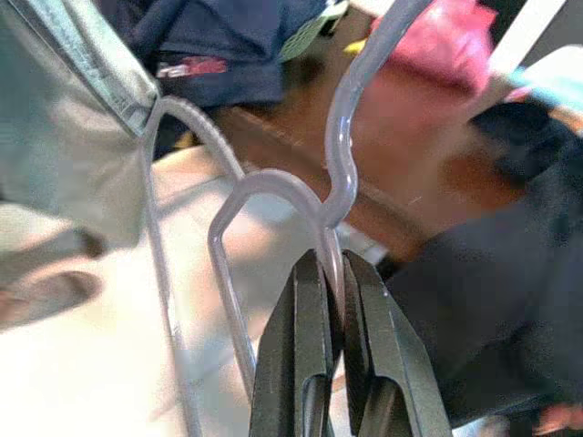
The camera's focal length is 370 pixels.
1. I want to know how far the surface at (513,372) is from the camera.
317 mm
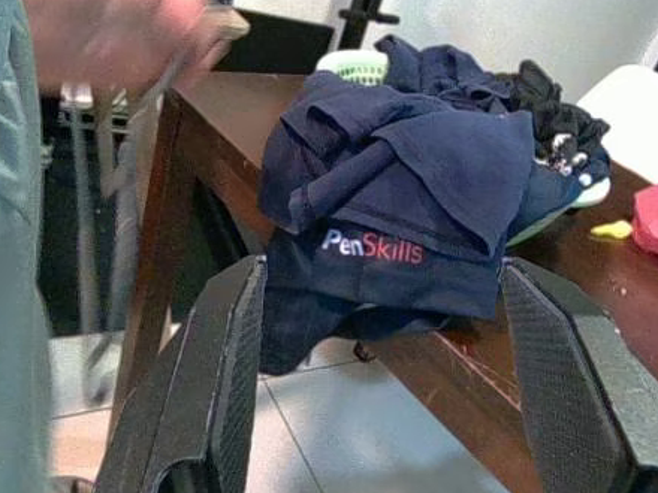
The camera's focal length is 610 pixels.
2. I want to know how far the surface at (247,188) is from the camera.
584 mm
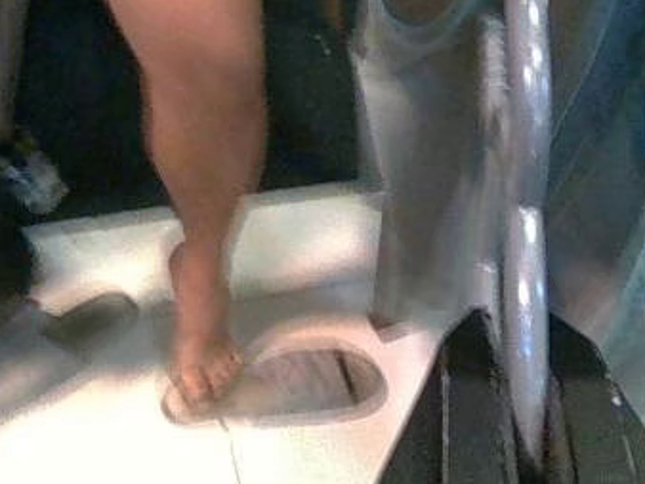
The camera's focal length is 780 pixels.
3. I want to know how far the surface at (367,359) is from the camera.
1004 mm
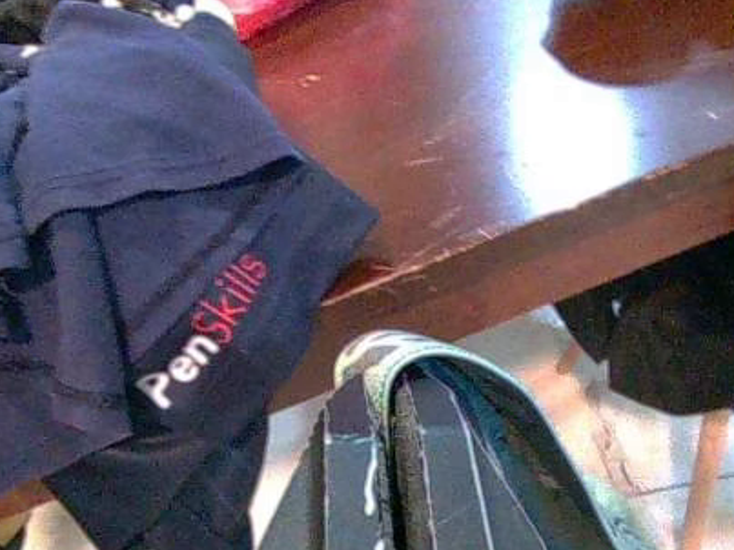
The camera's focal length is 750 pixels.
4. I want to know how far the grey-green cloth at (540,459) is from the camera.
108 mm
